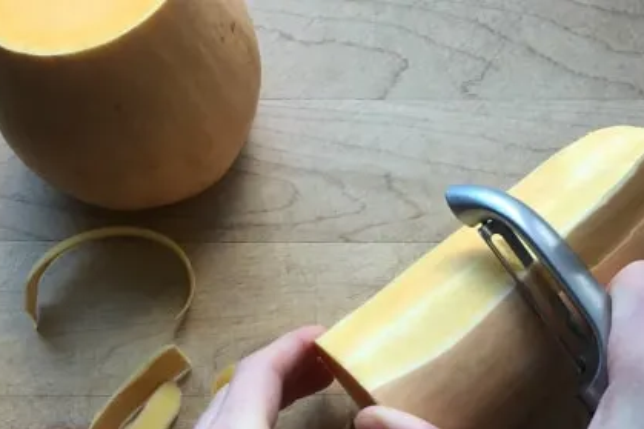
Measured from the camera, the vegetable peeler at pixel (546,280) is 0.555 meters away.
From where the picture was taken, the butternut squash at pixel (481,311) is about 0.557 meters away.
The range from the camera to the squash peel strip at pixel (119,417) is 0.626 meters.
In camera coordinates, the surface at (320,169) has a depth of 0.657 meters.
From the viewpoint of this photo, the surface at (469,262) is 0.570 meters away.
